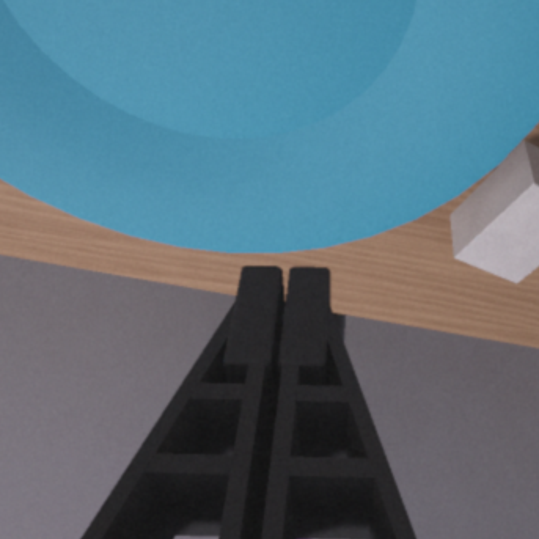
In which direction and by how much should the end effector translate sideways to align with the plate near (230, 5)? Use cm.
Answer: Left: 3.1 cm.
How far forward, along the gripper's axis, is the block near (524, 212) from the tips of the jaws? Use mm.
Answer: 106 mm.
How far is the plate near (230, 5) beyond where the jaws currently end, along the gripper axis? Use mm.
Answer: 127 mm.
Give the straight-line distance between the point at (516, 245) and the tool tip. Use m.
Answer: 0.164 m.
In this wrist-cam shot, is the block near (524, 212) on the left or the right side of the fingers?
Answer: Right.
